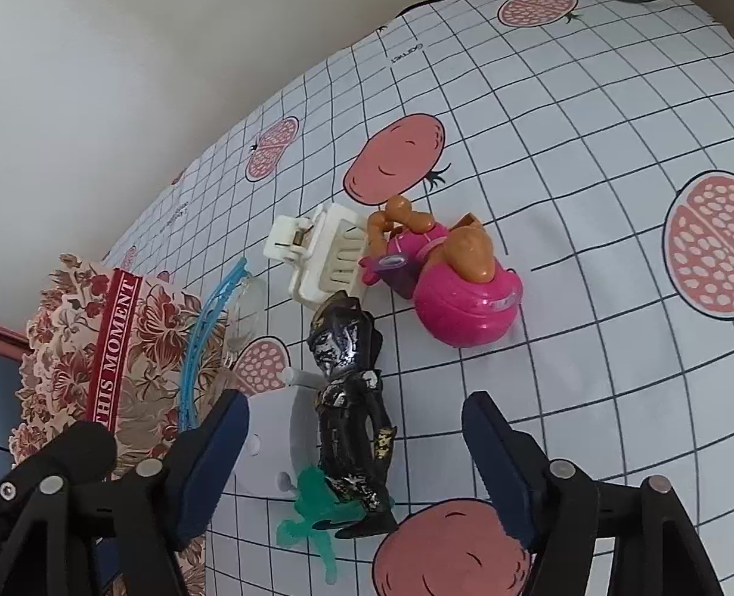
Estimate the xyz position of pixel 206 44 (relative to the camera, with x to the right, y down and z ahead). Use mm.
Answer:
(-241, -386, 420)

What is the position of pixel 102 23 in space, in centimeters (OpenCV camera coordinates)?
(-39.7, -41.6, 32.3)

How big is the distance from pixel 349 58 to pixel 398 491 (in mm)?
388

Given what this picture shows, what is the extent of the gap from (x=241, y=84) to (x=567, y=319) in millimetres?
583

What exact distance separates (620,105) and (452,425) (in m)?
0.185

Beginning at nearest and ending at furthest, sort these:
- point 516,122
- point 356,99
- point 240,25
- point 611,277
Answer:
point 611,277 < point 516,122 < point 356,99 < point 240,25

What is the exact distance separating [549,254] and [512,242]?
20 mm

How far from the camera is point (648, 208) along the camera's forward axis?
122mm

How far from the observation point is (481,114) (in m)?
0.197

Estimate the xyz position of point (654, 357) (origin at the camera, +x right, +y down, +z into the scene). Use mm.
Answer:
(111, 24, 107)

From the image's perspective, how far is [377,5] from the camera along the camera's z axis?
33.9cm

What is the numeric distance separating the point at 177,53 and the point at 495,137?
523mm

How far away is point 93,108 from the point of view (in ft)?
1.436

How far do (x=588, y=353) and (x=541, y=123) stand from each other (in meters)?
0.126

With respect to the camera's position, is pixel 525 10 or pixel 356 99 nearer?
pixel 525 10

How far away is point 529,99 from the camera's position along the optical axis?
0.178m

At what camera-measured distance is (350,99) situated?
11.52 inches

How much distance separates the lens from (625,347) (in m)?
0.117

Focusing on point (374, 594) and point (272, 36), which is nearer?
point (374, 594)

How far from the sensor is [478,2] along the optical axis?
234mm

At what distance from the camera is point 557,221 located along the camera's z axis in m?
0.151

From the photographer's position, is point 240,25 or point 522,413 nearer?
point 522,413

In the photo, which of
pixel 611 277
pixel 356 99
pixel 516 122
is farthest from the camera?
pixel 356 99
